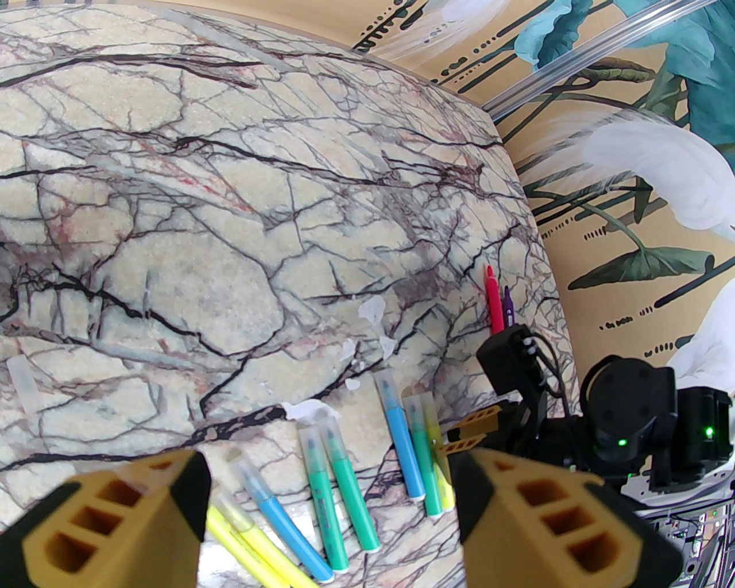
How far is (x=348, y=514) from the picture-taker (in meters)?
0.27

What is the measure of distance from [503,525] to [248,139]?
0.34 m

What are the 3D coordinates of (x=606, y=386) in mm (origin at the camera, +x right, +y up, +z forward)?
(175, -67, 189)

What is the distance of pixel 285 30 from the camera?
16.44 inches

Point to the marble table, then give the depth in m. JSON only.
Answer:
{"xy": [229, 201], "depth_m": 0.298}

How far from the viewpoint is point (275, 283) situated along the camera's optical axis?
0.989ft

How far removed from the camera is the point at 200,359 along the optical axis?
9.74 inches

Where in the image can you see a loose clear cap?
(23, 382)

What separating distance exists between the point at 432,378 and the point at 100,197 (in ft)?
1.12

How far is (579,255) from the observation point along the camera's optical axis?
66.9cm

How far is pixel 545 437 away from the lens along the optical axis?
252mm

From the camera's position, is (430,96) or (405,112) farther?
(430,96)

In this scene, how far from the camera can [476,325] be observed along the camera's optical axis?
44.9cm

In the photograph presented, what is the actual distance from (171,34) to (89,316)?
11.77 inches

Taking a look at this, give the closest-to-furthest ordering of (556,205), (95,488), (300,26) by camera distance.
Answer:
(95,488), (300,26), (556,205)

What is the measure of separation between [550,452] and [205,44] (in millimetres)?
504

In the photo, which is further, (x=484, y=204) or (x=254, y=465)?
(x=484, y=204)

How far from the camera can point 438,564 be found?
30.6 cm

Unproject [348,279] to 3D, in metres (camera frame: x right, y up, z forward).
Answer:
(0.014, 0.003, 0.347)
